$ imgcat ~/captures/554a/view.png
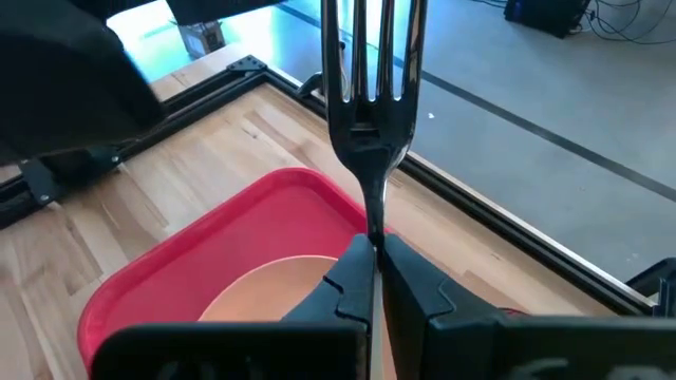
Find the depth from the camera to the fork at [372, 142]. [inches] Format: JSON {"estimate_in": 4}
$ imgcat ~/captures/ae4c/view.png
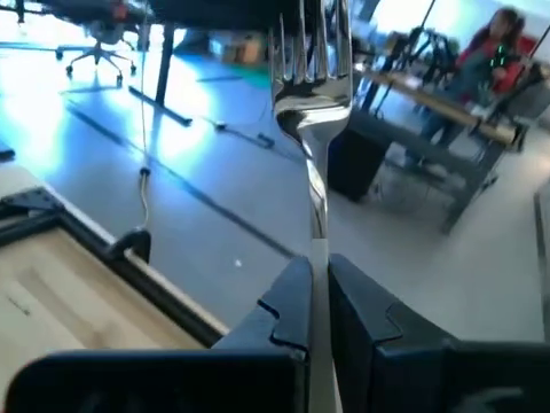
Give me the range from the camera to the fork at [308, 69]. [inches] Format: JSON {"estimate_in": 5}
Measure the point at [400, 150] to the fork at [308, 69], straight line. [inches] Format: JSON {"estimate_in": 137}
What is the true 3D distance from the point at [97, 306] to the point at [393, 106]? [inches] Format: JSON {"estimate_in": 134}
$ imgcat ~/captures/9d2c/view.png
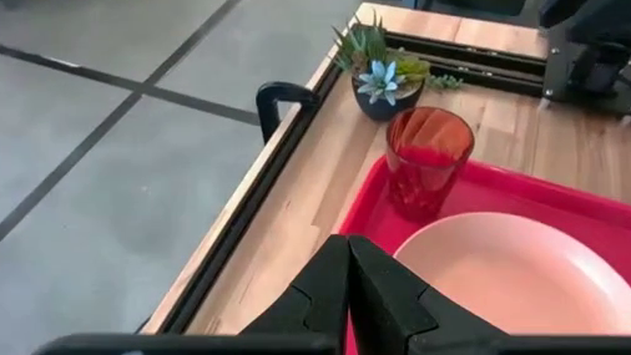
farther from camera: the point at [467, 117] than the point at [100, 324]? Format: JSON {"estimate": false}
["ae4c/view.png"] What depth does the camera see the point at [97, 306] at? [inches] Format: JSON {"estimate_in": 19}
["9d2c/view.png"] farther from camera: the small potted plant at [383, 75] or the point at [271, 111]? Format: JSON {"estimate": "point at [271, 111]"}
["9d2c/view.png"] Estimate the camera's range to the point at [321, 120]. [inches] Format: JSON {"estimate_in": 24}
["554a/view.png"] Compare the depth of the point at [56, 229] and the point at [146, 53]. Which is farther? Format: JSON {"estimate": "point at [146, 53]"}
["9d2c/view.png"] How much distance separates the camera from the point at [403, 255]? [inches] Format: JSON {"estimate_in": 17}
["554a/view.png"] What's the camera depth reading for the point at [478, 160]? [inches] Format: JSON {"estimate_in": 68}
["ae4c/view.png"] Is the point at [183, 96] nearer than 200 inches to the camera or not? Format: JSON {"estimate": true}
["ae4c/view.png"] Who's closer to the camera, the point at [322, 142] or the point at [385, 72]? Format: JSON {"estimate": "point at [322, 142]"}
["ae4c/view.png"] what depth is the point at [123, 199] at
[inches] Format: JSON {"estimate_in": 84}
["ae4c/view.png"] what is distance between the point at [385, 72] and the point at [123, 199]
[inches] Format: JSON {"estimate_in": 86}
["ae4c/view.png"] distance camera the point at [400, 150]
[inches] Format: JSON {"estimate_in": 133}
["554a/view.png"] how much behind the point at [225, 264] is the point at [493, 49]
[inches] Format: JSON {"estimate_in": 74}
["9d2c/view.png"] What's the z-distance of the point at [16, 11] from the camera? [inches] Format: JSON {"estimate_in": 106}
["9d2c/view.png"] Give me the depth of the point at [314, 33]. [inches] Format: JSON {"estimate_in": 90}
